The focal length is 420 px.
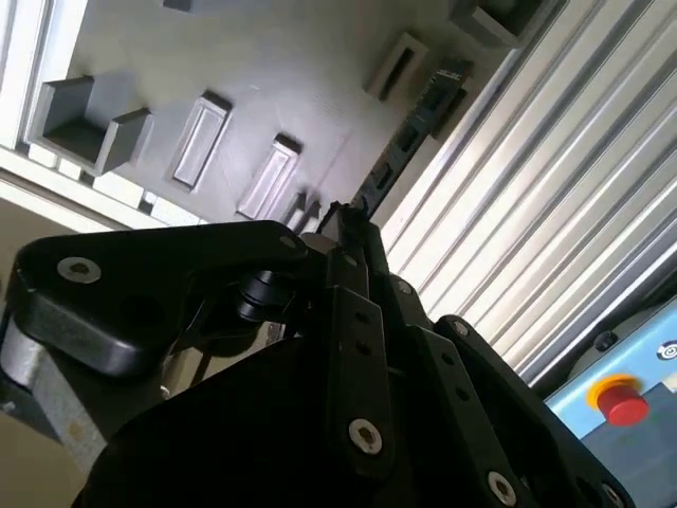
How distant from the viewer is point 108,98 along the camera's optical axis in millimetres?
241

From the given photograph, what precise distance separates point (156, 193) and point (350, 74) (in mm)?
142

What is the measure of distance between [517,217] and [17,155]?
0.330 m

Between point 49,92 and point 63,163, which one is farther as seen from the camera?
point 63,163

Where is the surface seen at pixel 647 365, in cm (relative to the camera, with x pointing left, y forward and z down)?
(-22.1, 29.4, 8.0)

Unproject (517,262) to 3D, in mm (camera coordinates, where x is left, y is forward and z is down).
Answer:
(-131, 304, 7)

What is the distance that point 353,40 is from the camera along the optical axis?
0.229 metres

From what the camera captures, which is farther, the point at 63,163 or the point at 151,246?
the point at 63,163

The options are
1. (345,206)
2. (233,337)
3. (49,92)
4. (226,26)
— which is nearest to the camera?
(233,337)

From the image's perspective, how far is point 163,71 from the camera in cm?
23.4

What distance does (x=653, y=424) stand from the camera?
0.334 m

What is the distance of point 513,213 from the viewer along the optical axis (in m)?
0.286

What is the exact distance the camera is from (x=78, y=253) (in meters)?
0.074

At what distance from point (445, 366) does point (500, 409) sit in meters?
0.020

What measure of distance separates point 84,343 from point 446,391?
6.3 centimetres

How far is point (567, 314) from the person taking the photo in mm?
325

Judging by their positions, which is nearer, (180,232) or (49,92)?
(180,232)

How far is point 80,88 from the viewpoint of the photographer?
0.744 feet

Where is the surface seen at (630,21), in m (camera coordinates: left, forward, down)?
(-0.165, 0.233, -0.130)

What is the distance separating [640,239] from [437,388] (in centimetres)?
29.4

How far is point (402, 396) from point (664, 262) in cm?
31.6

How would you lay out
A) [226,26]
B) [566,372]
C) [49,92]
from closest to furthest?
[49,92] → [226,26] → [566,372]

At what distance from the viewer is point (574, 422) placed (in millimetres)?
320
